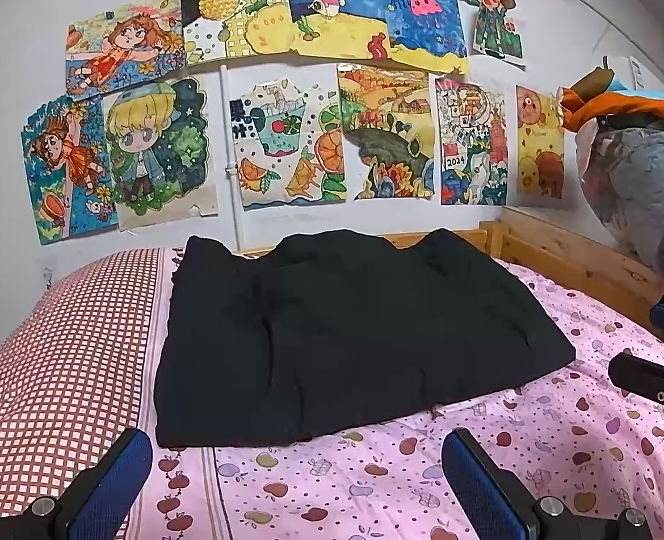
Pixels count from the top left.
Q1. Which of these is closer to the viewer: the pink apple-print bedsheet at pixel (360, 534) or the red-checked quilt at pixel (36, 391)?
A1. pink apple-print bedsheet

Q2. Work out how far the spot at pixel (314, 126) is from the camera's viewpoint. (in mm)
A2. 798

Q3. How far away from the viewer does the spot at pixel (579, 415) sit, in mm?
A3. 291

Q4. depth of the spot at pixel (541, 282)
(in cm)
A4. 61.3

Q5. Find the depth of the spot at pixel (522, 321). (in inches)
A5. 16.2

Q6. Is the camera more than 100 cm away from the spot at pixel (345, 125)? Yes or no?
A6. no

